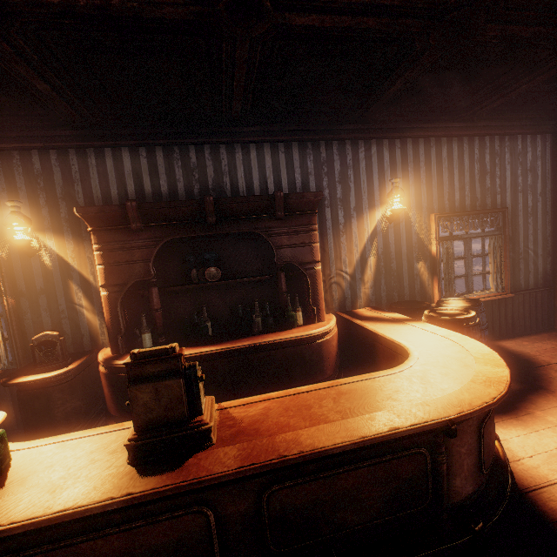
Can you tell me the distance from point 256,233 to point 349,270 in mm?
1672

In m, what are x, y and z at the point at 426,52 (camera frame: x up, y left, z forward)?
(2.31, -1.51, 2.85)

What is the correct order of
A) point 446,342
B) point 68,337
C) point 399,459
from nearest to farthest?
1. point 399,459
2. point 446,342
3. point 68,337

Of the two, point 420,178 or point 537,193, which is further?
point 537,193

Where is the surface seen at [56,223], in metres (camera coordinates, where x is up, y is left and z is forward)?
(0.75, 3.02, 3.78)

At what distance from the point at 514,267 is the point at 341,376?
161 inches

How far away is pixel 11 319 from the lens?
12.1 feet

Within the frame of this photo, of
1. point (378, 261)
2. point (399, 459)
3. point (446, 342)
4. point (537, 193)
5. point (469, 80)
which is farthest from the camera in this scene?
point (537, 193)

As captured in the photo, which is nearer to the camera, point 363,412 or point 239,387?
point 363,412

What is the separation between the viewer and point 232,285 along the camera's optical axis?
4.25 metres

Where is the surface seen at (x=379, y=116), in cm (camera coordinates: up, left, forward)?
(244, -152, 419)

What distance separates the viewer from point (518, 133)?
502 cm

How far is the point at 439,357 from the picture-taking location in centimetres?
256

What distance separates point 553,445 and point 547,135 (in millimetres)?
5565

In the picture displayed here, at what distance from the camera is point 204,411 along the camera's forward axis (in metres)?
1.78

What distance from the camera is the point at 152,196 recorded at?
399 centimetres

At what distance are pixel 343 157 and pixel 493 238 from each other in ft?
10.5

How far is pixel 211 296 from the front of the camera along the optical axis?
165 inches

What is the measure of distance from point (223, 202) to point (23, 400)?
3.26m

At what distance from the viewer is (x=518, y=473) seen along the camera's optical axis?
7.82 feet

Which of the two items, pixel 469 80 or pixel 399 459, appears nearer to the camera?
pixel 399 459

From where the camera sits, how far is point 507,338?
5.29 metres

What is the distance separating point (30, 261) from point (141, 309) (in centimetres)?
155
